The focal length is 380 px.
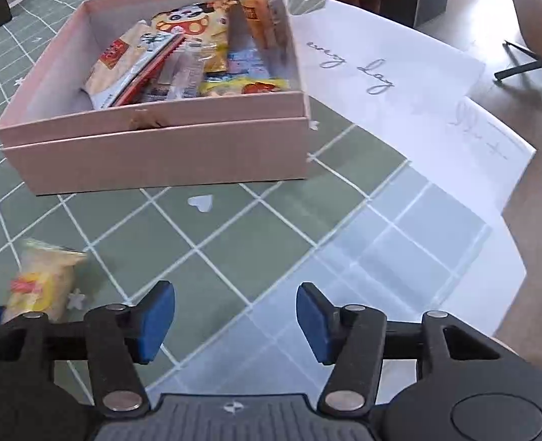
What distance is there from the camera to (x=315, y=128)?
0.870 feet

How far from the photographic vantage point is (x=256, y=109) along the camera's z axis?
19.1cm

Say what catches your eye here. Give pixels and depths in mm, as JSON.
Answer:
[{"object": "pink box", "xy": [153, 158], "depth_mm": 215}, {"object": "cloth", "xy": [228, 224], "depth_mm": 222}]

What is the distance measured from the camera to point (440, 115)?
0.266m

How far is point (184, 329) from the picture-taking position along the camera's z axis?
188 millimetres

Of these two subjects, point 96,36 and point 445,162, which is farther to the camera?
point 96,36

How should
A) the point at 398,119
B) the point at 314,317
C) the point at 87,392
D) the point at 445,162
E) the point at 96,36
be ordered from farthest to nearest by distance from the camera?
1. the point at 96,36
2. the point at 398,119
3. the point at 445,162
4. the point at 87,392
5. the point at 314,317

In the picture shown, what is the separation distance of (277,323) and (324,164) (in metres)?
0.110

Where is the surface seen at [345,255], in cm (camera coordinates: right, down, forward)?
(4.2, 2.0, 21.0)

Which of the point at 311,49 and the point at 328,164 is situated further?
the point at 311,49

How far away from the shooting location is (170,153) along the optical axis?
212 mm

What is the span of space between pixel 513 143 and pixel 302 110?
178 mm

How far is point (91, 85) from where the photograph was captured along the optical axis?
0.267 meters

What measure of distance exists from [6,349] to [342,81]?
0.296 m

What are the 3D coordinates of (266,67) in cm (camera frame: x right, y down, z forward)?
(-0.2, -12.1, 28.4)

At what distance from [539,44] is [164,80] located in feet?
5.969

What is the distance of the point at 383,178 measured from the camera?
0.784 ft

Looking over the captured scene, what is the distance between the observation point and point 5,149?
0.647ft
